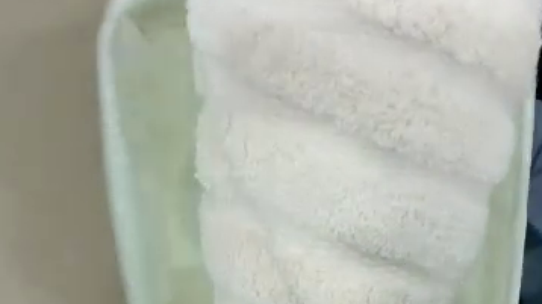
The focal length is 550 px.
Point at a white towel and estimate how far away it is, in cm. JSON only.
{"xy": [368, 2], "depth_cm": 8.6}
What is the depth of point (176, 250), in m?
0.35
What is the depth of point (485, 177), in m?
0.10
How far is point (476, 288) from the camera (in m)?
0.36
